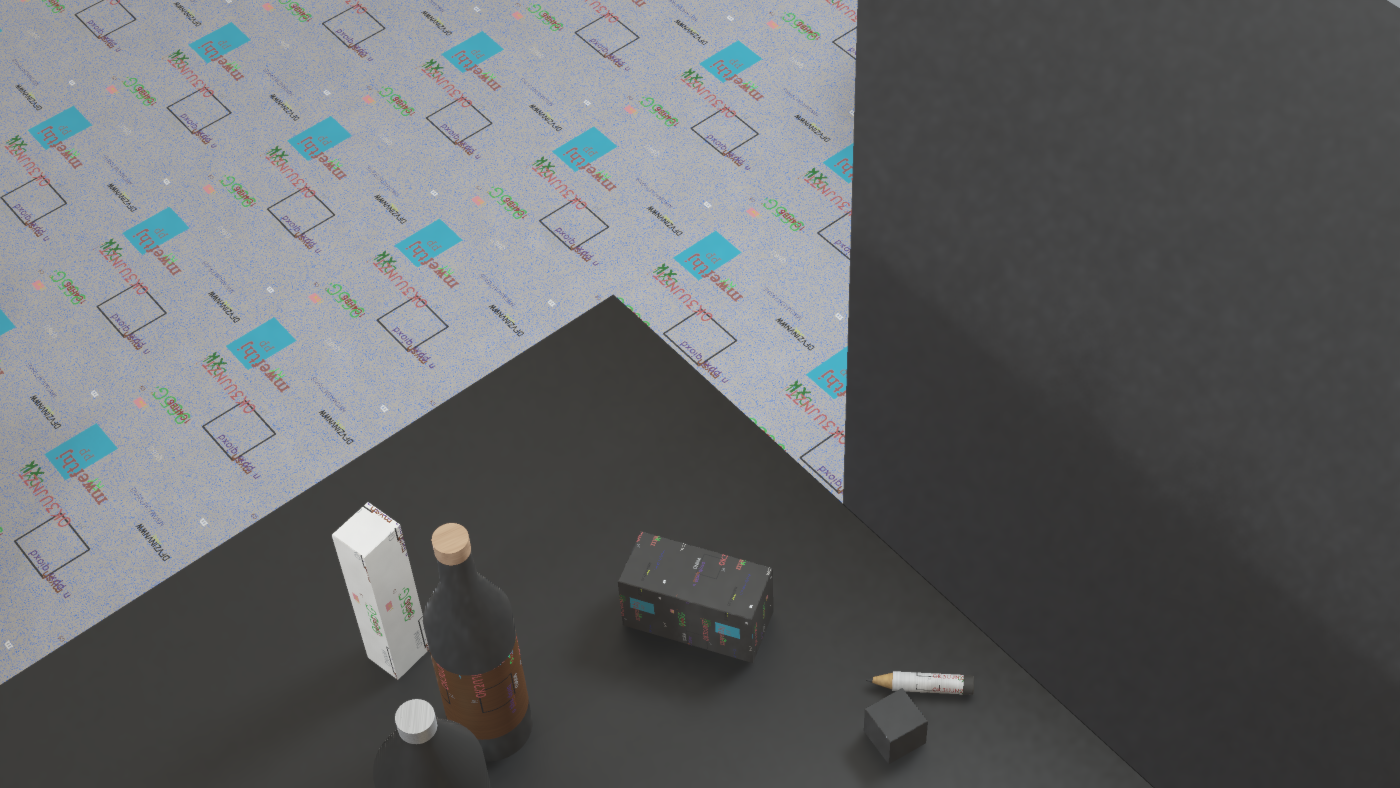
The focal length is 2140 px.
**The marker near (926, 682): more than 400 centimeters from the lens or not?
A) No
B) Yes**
A)

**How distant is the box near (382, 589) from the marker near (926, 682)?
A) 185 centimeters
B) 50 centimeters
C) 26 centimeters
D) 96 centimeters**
B)

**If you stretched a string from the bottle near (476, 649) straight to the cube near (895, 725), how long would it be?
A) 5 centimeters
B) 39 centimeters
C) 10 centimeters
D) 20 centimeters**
B)

